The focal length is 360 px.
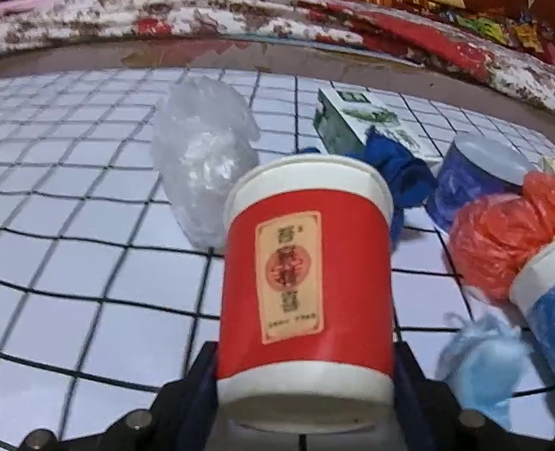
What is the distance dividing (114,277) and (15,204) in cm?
11.0

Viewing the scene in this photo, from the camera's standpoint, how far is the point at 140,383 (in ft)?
0.401

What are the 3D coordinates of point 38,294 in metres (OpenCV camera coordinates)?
(-0.117, 0.031, 0.147)

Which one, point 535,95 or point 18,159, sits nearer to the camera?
point 18,159

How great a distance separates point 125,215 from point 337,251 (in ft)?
0.471

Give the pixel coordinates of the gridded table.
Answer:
(19, 265)

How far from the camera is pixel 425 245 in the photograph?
203mm

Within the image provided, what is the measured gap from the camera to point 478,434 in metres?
0.061

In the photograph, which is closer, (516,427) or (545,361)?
(516,427)

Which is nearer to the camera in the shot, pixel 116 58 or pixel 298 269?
pixel 298 269

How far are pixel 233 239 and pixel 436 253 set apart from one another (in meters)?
0.135

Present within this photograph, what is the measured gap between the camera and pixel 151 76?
1.303 ft

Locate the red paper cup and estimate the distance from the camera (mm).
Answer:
(308, 289), 96 mm

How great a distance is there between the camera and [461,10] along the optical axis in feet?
3.416

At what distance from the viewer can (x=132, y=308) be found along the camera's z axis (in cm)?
14.9

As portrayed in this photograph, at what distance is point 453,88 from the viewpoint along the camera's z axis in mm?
480

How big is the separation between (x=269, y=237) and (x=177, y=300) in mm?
70

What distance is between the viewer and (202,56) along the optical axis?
46.3 cm

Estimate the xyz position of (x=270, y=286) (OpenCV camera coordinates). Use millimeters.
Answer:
(-2, 17, 100)
